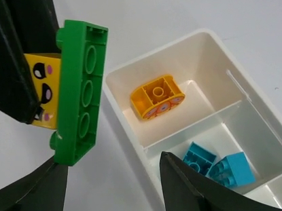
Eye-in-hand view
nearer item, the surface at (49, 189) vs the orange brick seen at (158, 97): the surface at (49, 189)
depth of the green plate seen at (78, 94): 0.109 m
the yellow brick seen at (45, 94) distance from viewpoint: 0.112 m
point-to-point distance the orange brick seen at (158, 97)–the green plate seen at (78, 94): 0.228 m
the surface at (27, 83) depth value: 0.108 m
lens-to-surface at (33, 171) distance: 0.108 m
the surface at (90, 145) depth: 0.131 m
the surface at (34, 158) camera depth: 0.338 m
